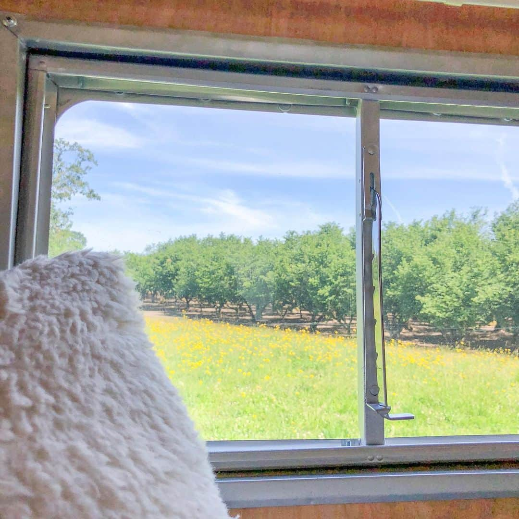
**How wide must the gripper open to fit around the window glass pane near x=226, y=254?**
25.9 centimetres.

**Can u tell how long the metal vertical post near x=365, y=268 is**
35.3 centimetres.

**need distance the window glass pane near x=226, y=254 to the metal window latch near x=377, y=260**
15.5 centimetres.

